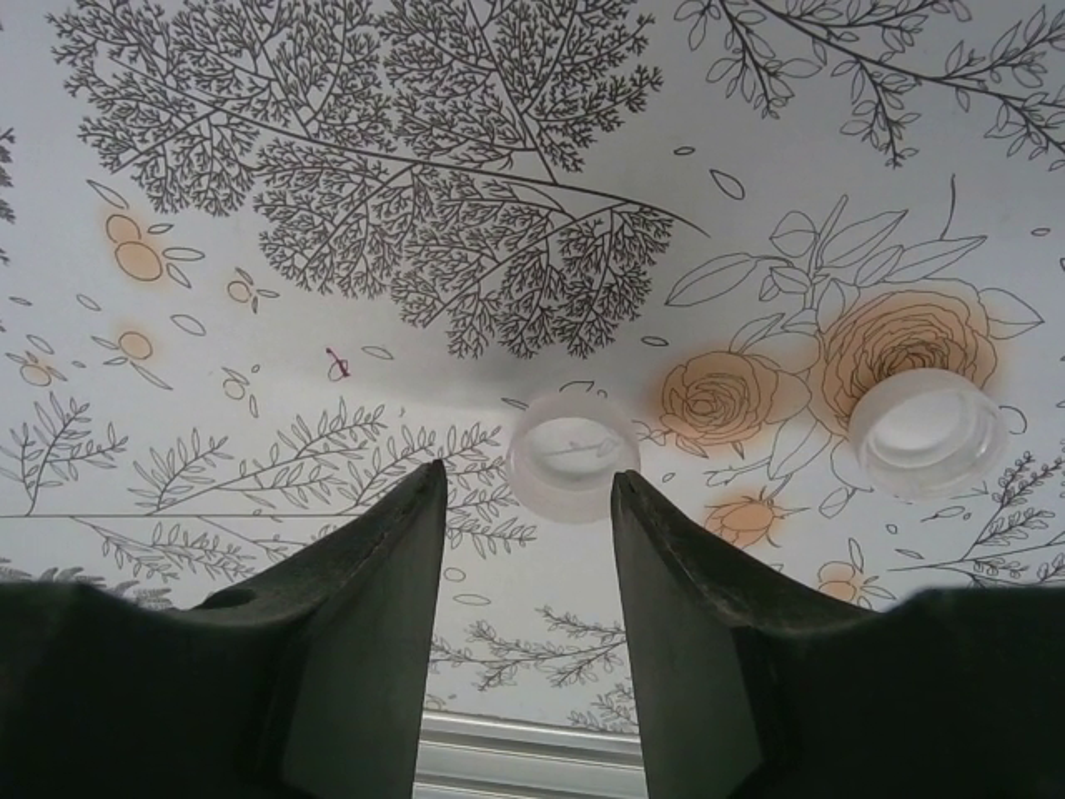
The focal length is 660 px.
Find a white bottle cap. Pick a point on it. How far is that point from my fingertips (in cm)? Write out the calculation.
Where the fingertips would meet: pixel (528, 481), depth ≈ 14.9 cm
White bottle cap: pixel (926, 431), depth ≈ 15.2 cm
Ahead = object depth − fingertip depth = 15.2 − 14.9 = 0.3 cm
Right of the fingertips ≈ 9.3 cm
Down from the fingertips ≈ -1.1 cm
Distance = √(ahead² + right² + down²) = √(0.3² + 9.3² + (-1.1)²) = 9.4 cm
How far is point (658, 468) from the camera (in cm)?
16.9
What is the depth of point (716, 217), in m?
0.135
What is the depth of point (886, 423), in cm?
14.9
